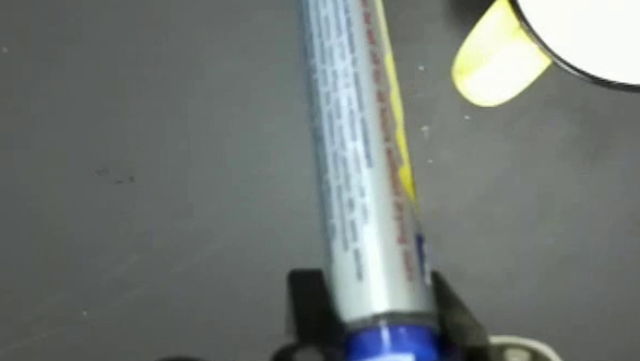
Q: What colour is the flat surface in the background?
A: Dark grey
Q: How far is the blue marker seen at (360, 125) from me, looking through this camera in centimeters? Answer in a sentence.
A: The camera is 16.4 centimeters from the blue marker seen at (360, 125).
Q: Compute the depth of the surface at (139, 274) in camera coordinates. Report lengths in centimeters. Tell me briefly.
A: About 41.0 centimeters.
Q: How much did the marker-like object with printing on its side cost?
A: Can't tell from the photo
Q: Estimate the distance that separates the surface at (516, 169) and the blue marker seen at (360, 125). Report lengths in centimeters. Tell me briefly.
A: Straight line: 21.9 centimeters.
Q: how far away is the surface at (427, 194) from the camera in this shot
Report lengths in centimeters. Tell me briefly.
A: Somewhere near 37.7 centimeters.
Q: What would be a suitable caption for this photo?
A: A gripper at a marker-like object with small print along its side.
